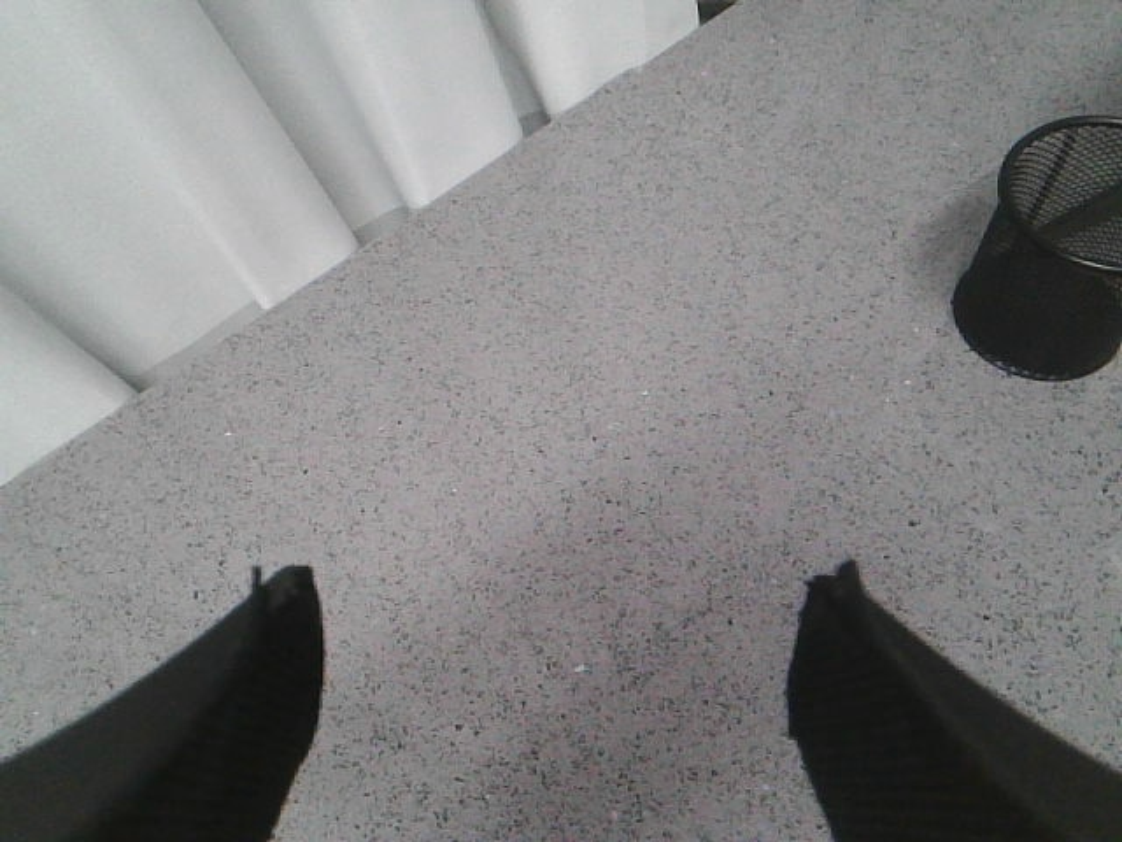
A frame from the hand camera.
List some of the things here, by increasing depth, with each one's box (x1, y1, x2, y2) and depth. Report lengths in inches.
white curtain: [0, 0, 698, 482], 16.1 in
black mesh pen holder: [952, 118, 1122, 381], 16.3 in

